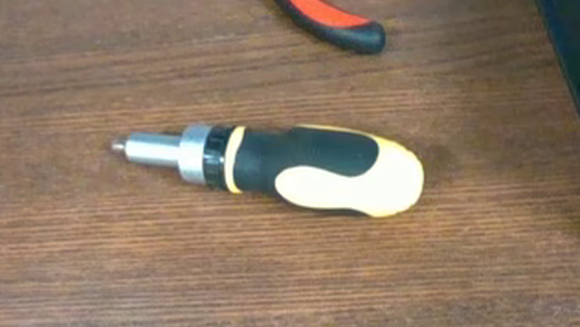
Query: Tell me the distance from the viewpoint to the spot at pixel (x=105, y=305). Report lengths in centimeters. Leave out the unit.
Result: 20.6
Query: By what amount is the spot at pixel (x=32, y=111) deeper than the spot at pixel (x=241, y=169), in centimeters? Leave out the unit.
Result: 5.0
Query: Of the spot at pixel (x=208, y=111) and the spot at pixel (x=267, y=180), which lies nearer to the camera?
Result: spot at pixel (x=267, y=180)
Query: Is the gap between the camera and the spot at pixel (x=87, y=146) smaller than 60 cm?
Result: yes
